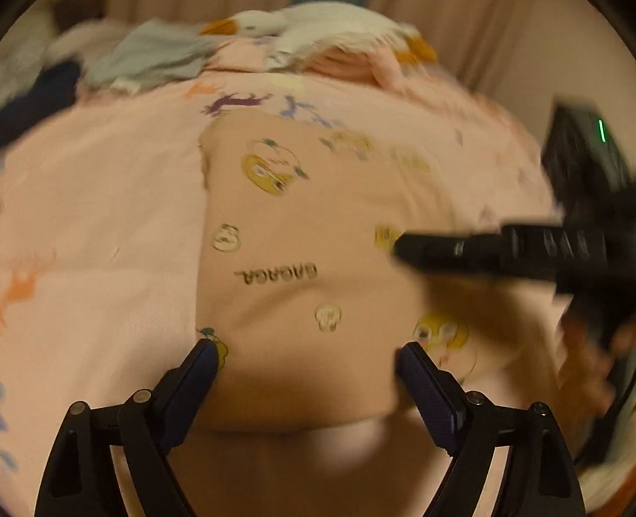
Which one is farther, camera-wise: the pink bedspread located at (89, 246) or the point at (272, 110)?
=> the point at (272, 110)
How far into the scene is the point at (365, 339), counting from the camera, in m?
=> 0.112 meters
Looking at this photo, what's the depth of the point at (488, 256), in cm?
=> 10.0 centimeters
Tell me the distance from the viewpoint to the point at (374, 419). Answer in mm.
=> 100 millimeters
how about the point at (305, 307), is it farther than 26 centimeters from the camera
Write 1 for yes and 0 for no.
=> 0
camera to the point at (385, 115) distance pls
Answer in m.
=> 0.385 meters
